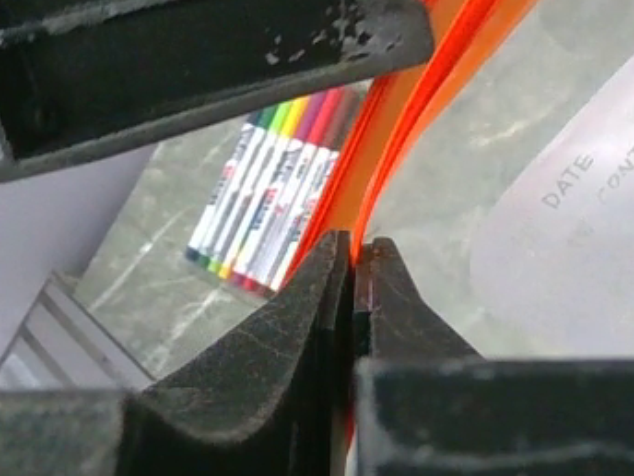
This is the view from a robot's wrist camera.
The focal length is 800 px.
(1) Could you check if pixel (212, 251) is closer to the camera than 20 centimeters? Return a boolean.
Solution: False
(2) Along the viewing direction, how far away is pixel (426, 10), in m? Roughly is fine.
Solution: It's 0.14 meters away.
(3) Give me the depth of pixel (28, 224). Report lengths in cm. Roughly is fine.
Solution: Maybe 62 centimeters.
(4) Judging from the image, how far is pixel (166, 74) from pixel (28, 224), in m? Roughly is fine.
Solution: They're about 0.51 meters apart.
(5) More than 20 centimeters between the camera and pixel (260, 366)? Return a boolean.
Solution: False
